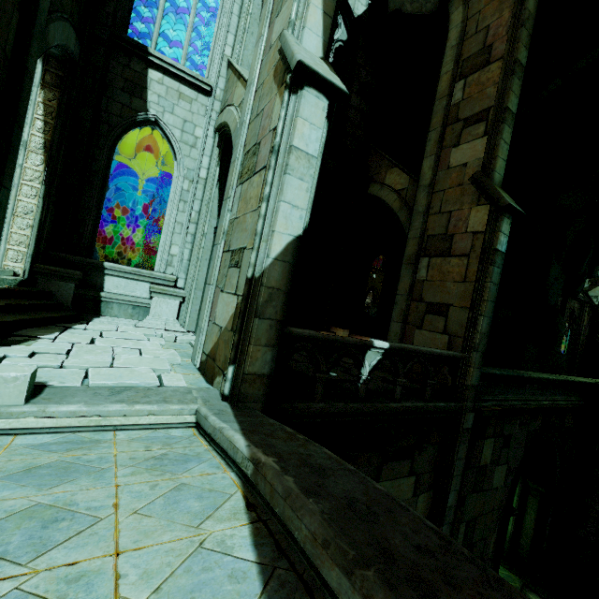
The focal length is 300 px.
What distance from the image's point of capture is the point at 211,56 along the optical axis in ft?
31.4

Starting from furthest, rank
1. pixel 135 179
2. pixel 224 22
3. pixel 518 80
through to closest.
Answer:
pixel 135 179, pixel 224 22, pixel 518 80

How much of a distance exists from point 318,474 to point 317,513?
0.50m

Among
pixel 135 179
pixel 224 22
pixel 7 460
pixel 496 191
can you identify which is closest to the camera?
pixel 7 460

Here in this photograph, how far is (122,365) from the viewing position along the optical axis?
486 centimetres

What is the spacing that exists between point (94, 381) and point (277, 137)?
4.29m

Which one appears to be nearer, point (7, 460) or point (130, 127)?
point (7, 460)

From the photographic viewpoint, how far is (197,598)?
1.50 metres

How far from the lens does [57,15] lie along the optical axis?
5.62m

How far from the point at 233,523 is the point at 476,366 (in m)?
7.19

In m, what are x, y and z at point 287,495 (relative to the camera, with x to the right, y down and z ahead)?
(-0.08, 1.29, 1.97)

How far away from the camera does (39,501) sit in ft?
6.79

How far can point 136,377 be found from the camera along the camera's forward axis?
4.46 meters

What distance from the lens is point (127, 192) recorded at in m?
15.5

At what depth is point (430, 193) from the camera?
355 inches

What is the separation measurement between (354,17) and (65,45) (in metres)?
10.1

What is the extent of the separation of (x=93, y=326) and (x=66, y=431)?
15.6ft

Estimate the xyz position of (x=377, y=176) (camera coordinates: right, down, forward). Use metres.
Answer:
(2.97, -4.67, 11.38)

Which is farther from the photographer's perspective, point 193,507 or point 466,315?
point 466,315

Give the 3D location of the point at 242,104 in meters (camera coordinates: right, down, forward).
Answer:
(-1.33, -4.57, 7.02)

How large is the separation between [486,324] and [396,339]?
248 centimetres

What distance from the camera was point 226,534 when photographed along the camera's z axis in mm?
1978

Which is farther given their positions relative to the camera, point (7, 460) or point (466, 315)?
point (466, 315)
